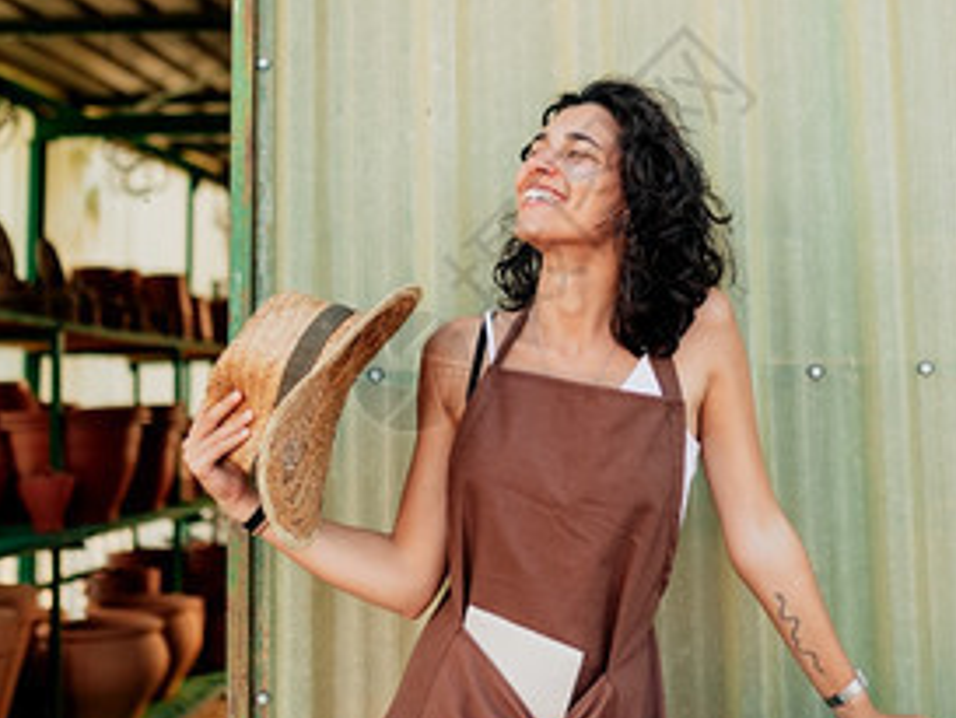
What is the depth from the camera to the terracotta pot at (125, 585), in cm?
483.6
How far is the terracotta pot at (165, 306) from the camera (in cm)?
563.7
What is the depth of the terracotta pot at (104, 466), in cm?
431.2
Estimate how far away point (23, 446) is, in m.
4.031
